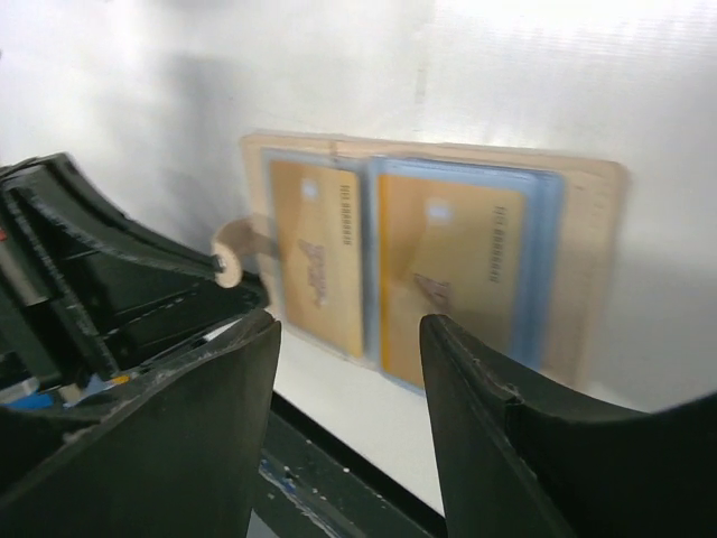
Ranking the card holder near x=583, y=257 and the surface at x=281, y=86 by distance from the camera, which comes out farther?
=> surface at x=281, y=86
Tell me which of the strap near x=233, y=249 and the surface at x=662, y=103 is more distant from the lens.
=> strap near x=233, y=249
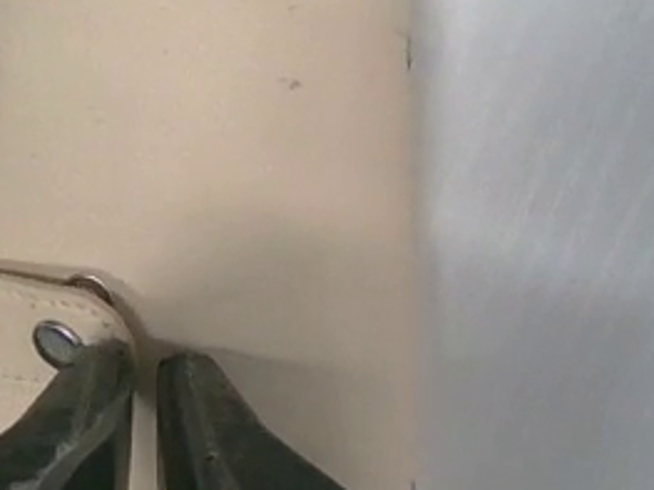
Tell me which of the surface at x=254, y=26 and the surface at x=389, y=396 is more distant from the lens.
=> surface at x=389, y=396
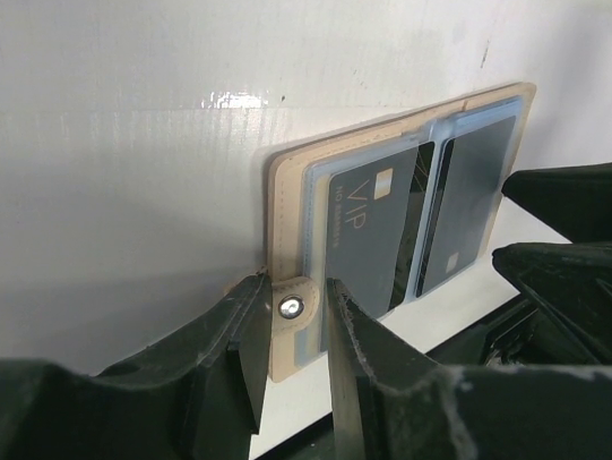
Tell me which of the surface at x=407, y=155 and the surface at x=449, y=338 is more distant from the lens.
=> surface at x=449, y=338
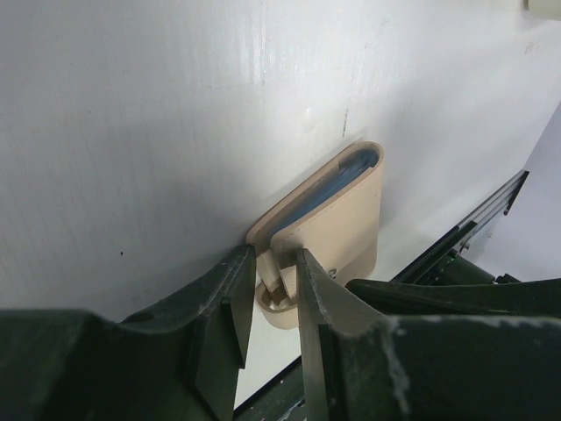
Tell me which of the surface at x=327, y=262 and the surface at x=155, y=217 is more distant from the lens.
=> surface at x=327, y=262
